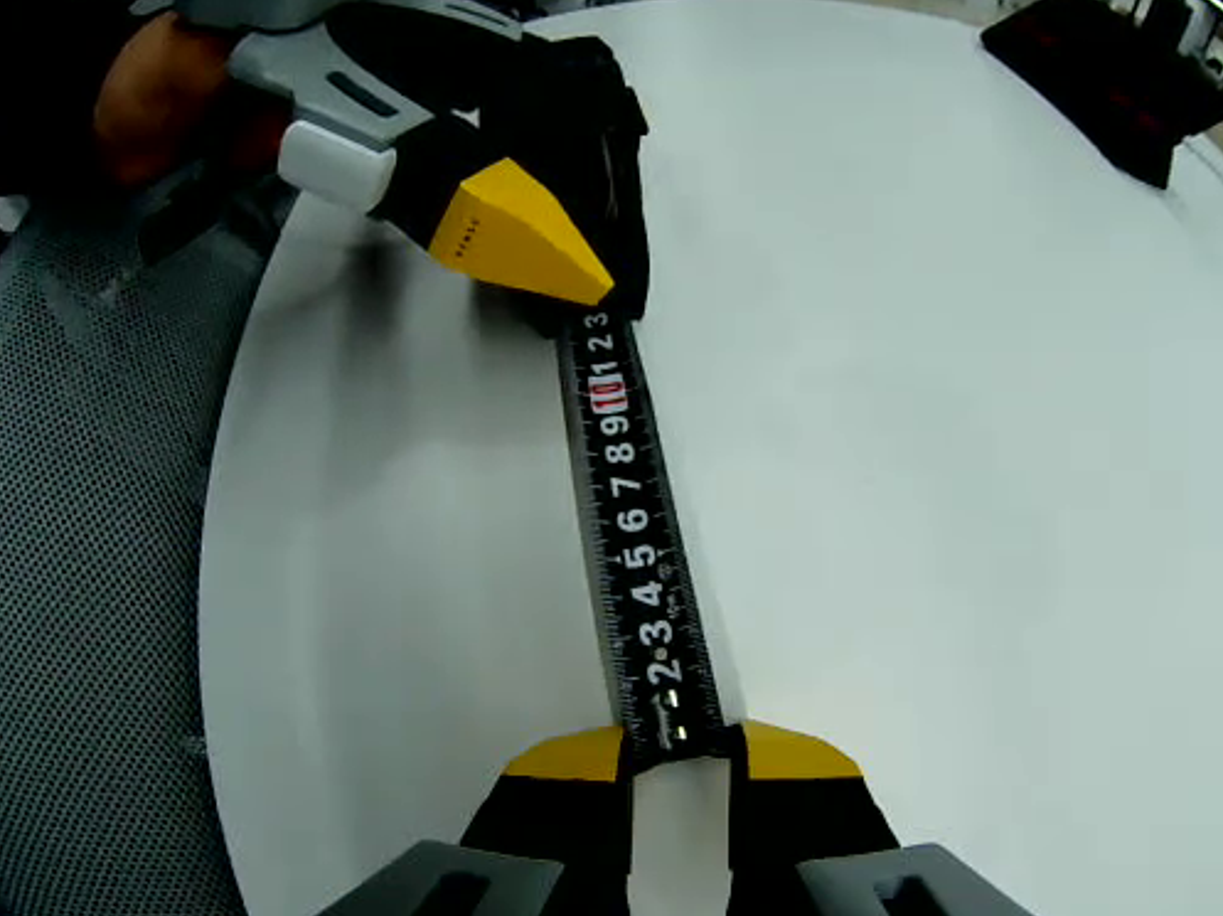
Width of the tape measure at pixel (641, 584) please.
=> 2.2 cm.
